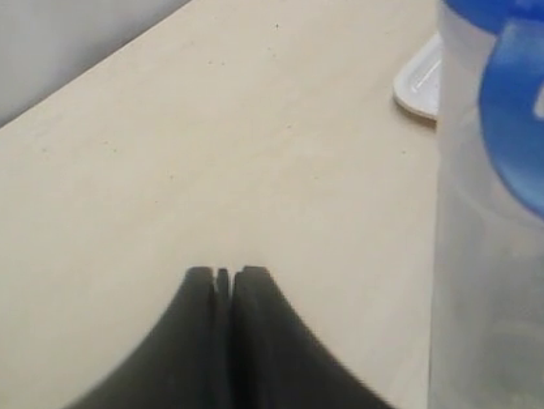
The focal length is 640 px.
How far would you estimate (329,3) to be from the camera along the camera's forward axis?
0.493m

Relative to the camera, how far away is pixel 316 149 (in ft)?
1.187

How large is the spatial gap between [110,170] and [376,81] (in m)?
0.174

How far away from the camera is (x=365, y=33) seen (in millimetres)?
453

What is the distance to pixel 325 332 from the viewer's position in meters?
0.271

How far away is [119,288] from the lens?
300 mm

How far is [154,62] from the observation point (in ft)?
1.493

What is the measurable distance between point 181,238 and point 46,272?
2.68 inches

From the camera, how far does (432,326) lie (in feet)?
0.881

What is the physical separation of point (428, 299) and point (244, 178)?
0.120m

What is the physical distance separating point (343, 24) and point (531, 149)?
39.1 centimetres

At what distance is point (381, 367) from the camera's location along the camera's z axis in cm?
25.7

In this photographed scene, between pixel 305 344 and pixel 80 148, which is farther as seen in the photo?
pixel 80 148

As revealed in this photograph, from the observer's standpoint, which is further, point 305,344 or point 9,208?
point 9,208

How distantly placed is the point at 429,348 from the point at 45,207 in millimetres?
214

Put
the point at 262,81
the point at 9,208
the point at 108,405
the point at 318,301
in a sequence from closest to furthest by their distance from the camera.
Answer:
1. the point at 108,405
2. the point at 318,301
3. the point at 9,208
4. the point at 262,81

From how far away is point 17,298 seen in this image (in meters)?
0.302

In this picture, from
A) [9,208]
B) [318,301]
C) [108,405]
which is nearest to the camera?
[108,405]

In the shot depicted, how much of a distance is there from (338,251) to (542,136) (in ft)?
0.695

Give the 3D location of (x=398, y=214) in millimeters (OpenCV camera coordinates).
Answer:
(61, 5, 317)

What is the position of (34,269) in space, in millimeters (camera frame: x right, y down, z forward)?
(-117, 32, 315)

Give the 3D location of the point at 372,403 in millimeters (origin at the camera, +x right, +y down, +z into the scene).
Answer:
(11, 23, 76)
